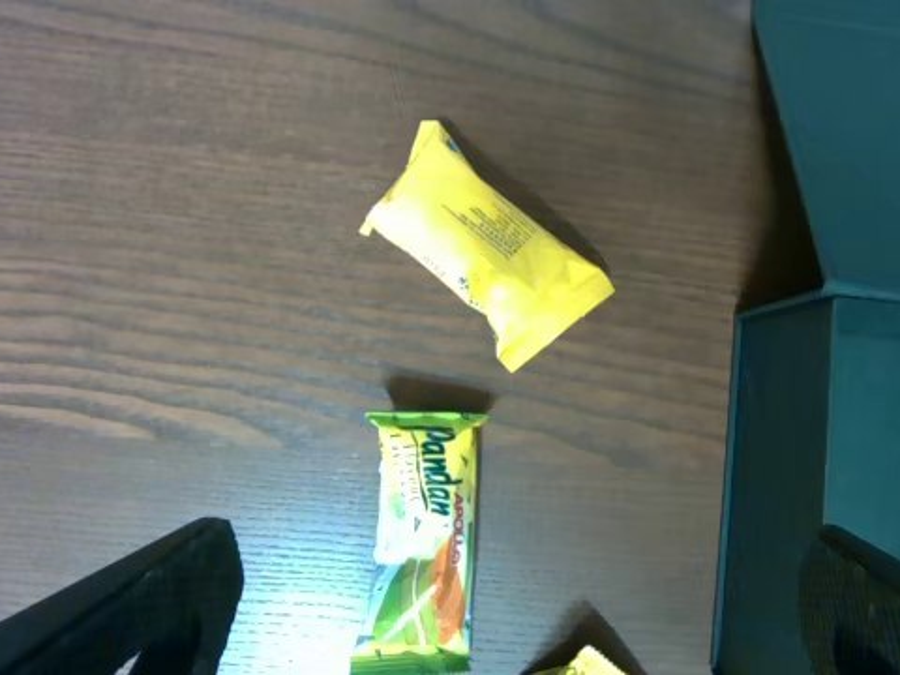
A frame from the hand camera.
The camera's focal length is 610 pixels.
Input: If I'm the end effector, what's the offset to the green packet at (417, 636) from my fingertips? Reply in plain English.
Output: About 43 millimeters to the left, 166 millimeters down and 113 millimeters forward.
Input: Project the fingertip-to-yellow Apollo packet at (524, 280) vector onto the approach axis: how long is it? Tell me briefly.
Output: 188 millimeters forward.
Input: Sideways adjustment for the yellow Apollo packet at (524, 280)? Tell me briefly.
Output: Probably 4 millimeters to the right.
